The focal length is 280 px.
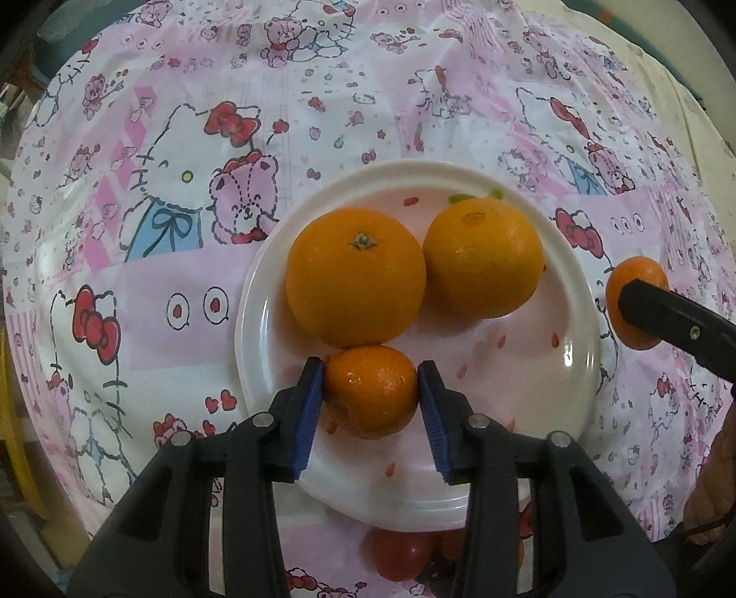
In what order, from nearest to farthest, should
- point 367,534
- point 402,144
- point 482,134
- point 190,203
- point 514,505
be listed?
point 514,505 → point 367,534 → point 190,203 → point 402,144 → point 482,134

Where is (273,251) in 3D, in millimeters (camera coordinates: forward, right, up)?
(128, -46, 21)

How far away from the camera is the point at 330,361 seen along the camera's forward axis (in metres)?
0.12

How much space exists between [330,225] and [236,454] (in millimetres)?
85

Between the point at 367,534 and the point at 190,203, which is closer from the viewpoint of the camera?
the point at 367,534

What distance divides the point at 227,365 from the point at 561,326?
18.8 centimetres

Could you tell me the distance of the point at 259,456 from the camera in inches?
2.41

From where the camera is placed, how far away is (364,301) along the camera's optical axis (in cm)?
10.4

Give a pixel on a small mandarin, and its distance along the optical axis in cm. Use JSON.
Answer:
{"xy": [370, 391], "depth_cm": 10.2}

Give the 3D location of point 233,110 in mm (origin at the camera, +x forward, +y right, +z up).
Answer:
(156, -98, 133)

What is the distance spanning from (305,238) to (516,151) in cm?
18.2

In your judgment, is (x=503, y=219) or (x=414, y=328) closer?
(x=503, y=219)

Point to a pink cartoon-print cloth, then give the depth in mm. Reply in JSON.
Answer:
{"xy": [184, 295], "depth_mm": 123}

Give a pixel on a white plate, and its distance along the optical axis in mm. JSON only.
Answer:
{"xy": [570, 295], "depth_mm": 143}

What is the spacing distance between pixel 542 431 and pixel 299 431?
132 millimetres

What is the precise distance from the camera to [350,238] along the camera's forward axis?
0.338 ft

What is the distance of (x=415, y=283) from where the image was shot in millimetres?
114

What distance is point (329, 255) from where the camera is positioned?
0.336 ft

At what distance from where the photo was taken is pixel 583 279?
139mm

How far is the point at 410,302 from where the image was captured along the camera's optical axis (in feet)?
0.37
